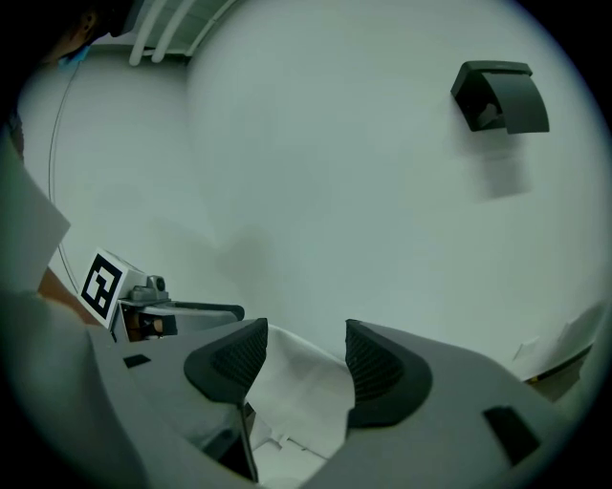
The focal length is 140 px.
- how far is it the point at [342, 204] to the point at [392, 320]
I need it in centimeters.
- 34.9 centimeters
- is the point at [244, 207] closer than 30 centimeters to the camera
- No
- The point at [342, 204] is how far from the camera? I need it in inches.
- 13.0 inches
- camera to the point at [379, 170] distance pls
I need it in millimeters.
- 265 millimeters
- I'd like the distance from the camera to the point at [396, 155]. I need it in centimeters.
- 23.7 centimeters
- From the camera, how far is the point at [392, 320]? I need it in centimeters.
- 34.9 centimeters
